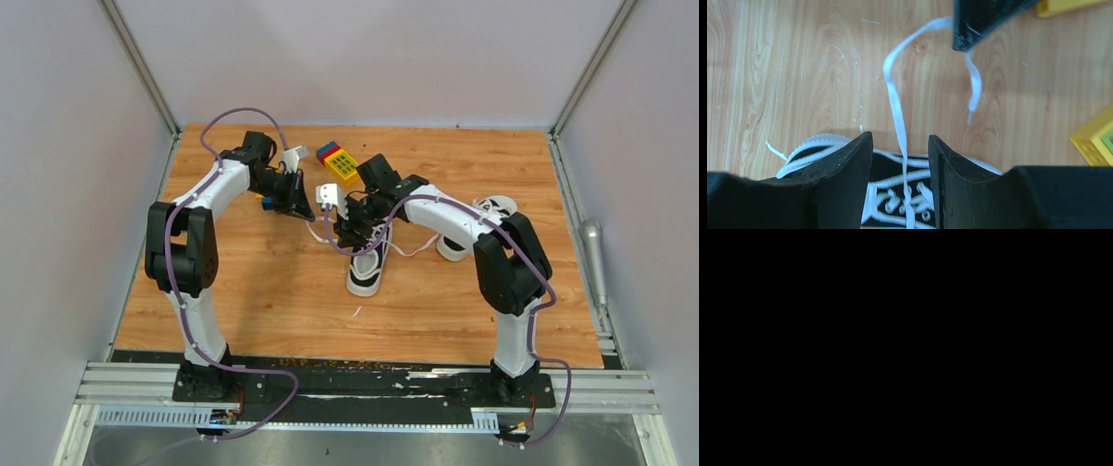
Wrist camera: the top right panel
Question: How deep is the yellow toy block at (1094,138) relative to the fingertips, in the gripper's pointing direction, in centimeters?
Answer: 4.2

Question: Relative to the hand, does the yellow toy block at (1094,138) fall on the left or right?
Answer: right

